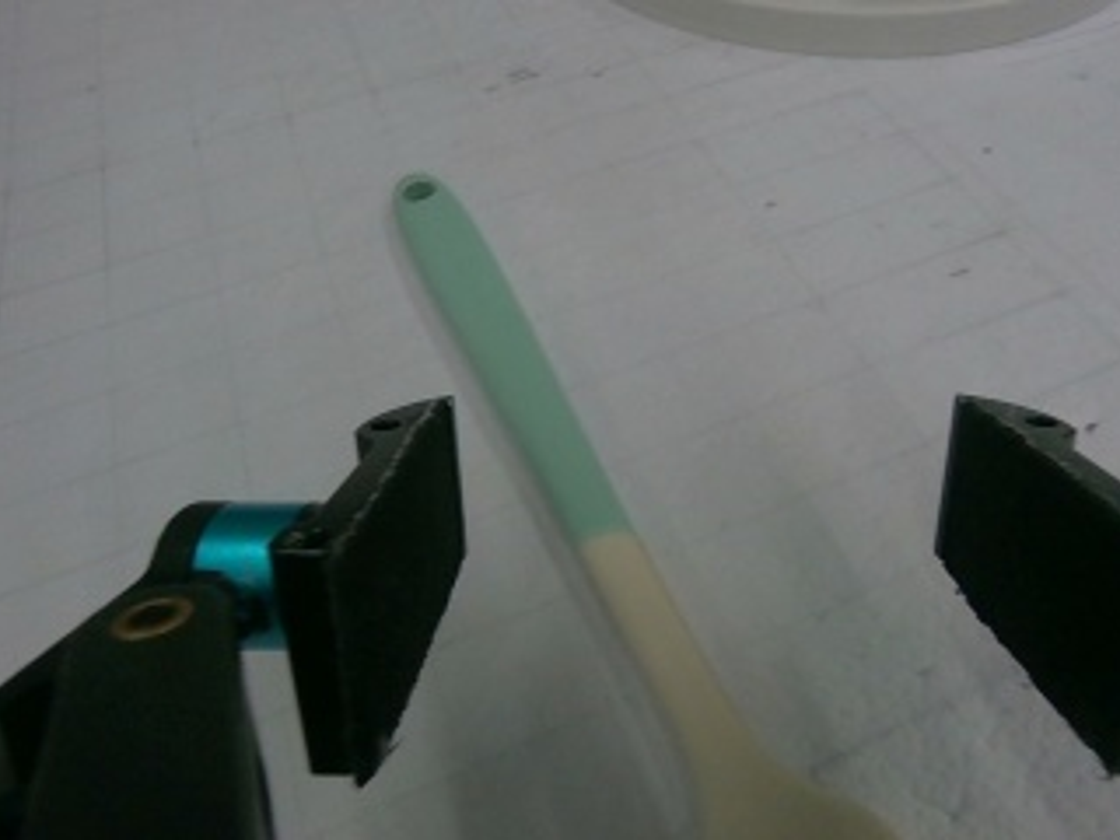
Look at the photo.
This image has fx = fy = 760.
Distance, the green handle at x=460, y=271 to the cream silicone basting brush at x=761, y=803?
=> 0.120 m
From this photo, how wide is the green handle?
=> 0.014 m
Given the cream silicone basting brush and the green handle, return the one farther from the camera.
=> the green handle
